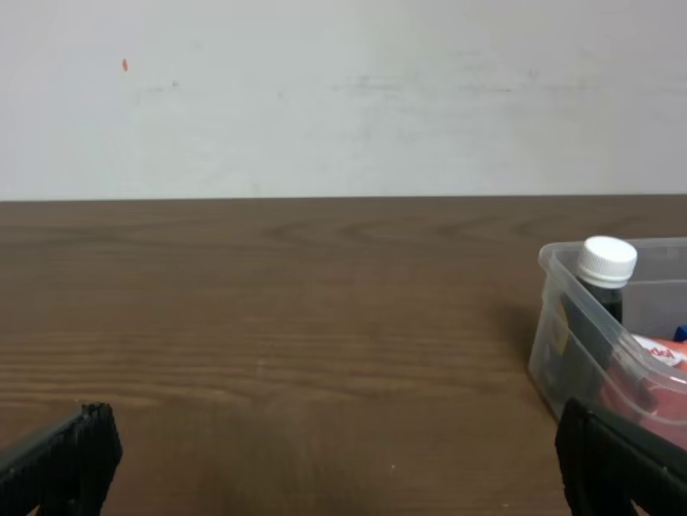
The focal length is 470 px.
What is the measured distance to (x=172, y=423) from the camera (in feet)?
0.980

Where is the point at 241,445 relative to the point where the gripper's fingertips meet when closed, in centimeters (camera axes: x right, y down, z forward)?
(-6.0, 8.3, 19.2)

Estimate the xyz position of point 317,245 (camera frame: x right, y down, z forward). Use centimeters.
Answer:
(-3.0, -1.3, 50.8)

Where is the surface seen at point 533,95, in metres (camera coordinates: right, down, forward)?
(0.232, -0.200, 0.577)

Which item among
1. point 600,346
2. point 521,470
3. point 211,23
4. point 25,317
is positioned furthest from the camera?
point 211,23

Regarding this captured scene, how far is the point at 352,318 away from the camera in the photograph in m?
0.400

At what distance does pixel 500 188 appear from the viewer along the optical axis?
0.636 meters

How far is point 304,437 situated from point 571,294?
0.608ft

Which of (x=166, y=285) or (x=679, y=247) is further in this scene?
(x=166, y=285)

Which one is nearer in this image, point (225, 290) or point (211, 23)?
point (225, 290)

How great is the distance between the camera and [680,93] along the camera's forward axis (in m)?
0.593

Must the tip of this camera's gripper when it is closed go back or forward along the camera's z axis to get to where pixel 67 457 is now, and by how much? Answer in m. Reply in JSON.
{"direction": "back", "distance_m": 0.018}

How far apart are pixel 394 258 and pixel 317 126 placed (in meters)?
0.201

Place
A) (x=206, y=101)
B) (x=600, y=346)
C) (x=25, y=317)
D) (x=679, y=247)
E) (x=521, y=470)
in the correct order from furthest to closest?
(x=206, y=101) → (x=25, y=317) → (x=679, y=247) → (x=521, y=470) → (x=600, y=346)

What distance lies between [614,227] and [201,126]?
1.700 feet

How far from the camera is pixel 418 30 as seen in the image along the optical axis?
531mm

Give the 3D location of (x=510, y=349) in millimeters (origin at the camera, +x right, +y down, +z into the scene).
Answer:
(133, 73, 375)

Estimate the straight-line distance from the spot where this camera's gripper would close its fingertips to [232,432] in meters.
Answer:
0.225

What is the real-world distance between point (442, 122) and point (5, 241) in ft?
1.734

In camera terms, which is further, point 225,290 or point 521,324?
point 225,290

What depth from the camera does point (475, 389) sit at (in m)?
0.336

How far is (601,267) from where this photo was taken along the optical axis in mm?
279

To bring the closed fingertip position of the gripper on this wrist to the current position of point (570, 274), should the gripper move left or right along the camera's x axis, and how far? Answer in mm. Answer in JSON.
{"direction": "right", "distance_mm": 141}

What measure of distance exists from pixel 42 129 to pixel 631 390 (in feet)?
2.093

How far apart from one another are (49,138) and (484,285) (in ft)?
1.753

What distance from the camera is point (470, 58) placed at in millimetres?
550

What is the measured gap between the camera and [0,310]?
1.290 feet
